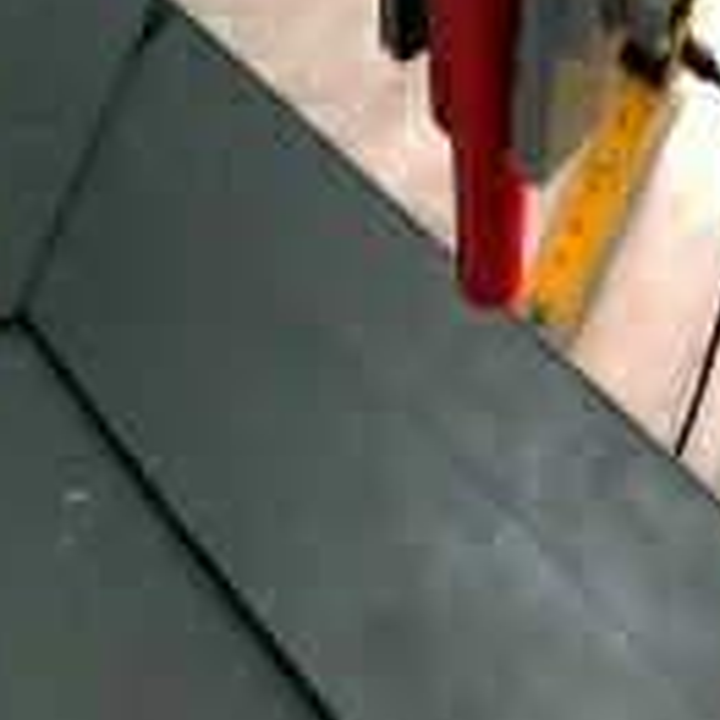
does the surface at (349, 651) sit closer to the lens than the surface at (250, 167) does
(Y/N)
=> Y.
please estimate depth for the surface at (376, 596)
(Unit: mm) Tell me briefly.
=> Approximately 462 mm.
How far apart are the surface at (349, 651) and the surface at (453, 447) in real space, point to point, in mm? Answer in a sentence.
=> It comes to 100 mm.
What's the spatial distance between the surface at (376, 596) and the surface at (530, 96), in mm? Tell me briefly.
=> ~360 mm
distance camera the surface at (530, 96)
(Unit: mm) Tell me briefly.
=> Roughly 123 mm from the viewpoint.
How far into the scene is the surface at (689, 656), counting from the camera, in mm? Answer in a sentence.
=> The surface at (689, 656) sits about 432 mm away.
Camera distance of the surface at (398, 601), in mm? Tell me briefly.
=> Roughly 459 mm from the viewpoint.
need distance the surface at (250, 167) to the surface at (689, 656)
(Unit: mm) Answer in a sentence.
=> I'd say 351 mm.
